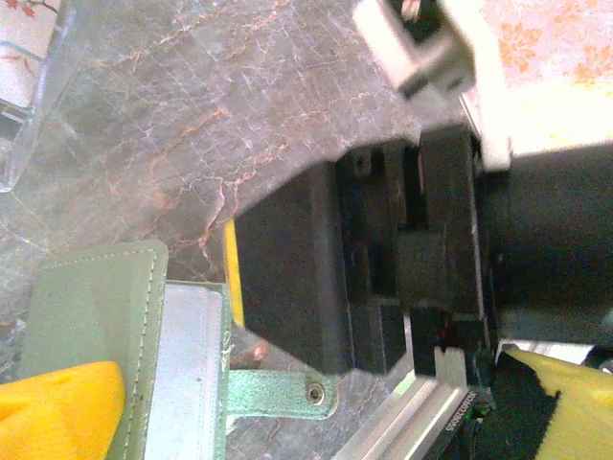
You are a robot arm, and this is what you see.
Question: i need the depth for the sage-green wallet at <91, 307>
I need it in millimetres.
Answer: 116mm.

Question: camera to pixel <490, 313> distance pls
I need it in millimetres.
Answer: 96mm.

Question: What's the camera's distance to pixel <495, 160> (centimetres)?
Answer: 9.9cm.

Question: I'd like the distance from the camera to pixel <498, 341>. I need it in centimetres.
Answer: 10.1cm.

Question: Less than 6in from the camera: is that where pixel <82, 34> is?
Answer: No.

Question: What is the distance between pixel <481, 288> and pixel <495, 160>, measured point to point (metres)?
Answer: 0.039m.

